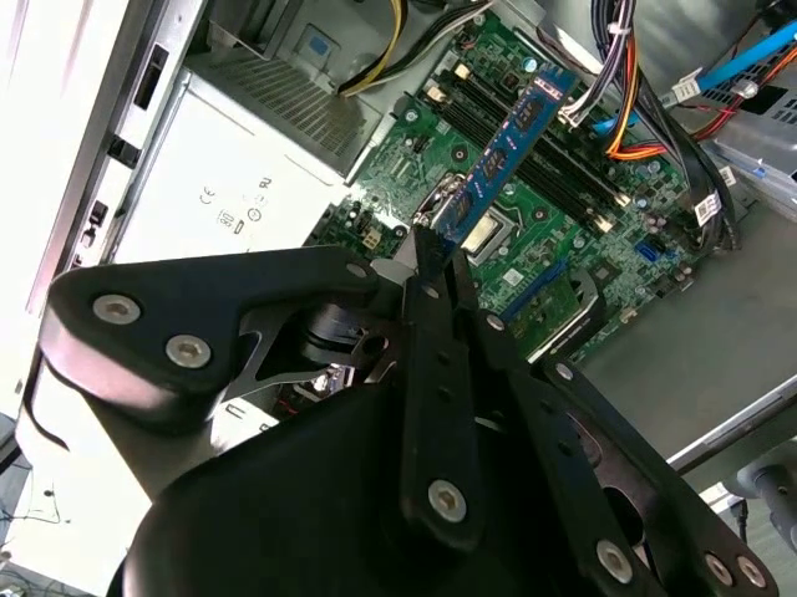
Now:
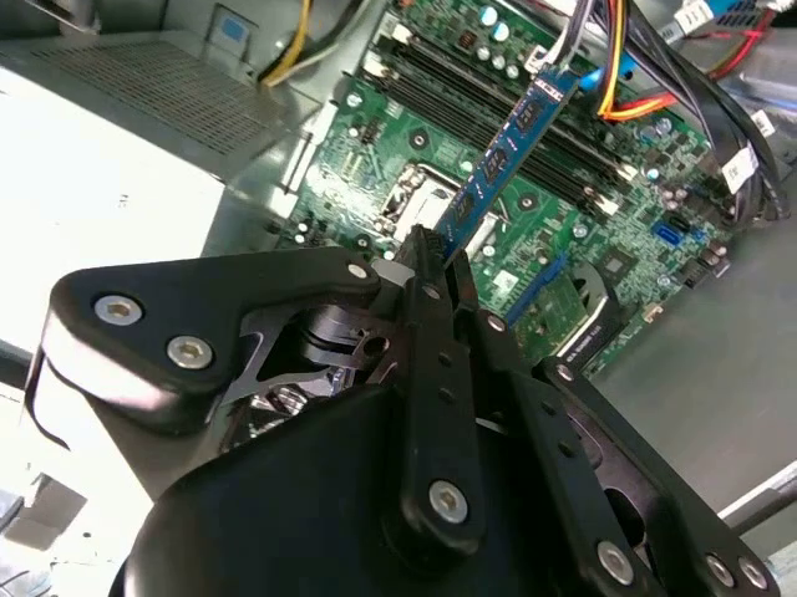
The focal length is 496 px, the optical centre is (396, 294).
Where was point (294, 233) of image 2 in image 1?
[343, 218]
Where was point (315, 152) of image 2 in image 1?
[370, 153]
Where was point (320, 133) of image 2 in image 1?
[377, 138]
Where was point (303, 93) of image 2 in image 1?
[368, 105]
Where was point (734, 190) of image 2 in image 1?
[701, 224]
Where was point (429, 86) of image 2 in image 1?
[474, 112]
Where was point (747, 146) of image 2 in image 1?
[715, 192]
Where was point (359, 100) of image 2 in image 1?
[415, 116]
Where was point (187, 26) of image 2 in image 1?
[279, 38]
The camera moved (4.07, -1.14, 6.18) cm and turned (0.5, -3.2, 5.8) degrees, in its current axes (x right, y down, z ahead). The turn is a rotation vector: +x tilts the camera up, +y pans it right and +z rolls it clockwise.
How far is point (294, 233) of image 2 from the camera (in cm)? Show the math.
Match in image 1: (343, 218)
Lens distortion: small
With the camera's turn undone = (343, 218) rotated by (-0.5, 3.2, -5.8) degrees = (364, 227)
Shift in x = 364 - 294 = 70 px
Pixels from centre = 364 - 396 = -32 px
Depth = (focal length * move right - pixels from centre * move ahead) / shift = (496 * 4.07 - (-32) * 6.18) / 70 = (2018.72 - (-197.76)) / 70 = 2216.48 / 70 = 31.7 cm
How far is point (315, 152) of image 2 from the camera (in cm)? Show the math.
Match in image 1: (370, 153)
Lens distortion: small
With the camera's turn undone = (370, 153) rotated by (-0.5, 3.2, -5.8) degrees = (384, 160)
Shift in x = 384 - 315 = 69 px
Pixels from centre = 384 - 396 = -12 px
Depth = (focal length * move right - pixels from centre * move ahead) / shift = (496 * 4.07 - (-12) * 6.18) / 69 = (2018.72 - (-74.16)) / 69 = 2092.88 / 69 = 30.3 cm
